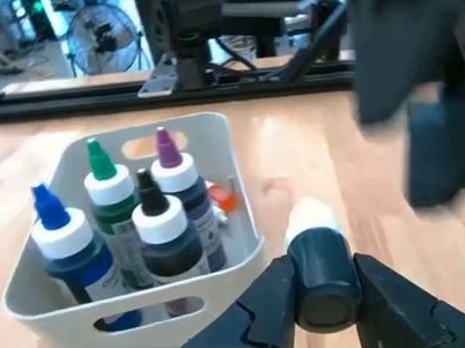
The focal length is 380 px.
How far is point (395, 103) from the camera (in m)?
0.097
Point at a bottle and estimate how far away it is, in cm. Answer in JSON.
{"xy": [178, 178], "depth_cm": 24.0}
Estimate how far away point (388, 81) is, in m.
0.099
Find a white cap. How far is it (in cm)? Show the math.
Position in the image: (160, 229)
Opposite edges: (137, 229), (184, 213)
Apparent size = √((184 - 137)² + (229 - 213)²) = 50 px
Real size ≈ 2.6 cm
Depth = focal length · real size / apparent size = 380 · 2.6 / 50 = 19.8 cm
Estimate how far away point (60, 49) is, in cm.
355.1
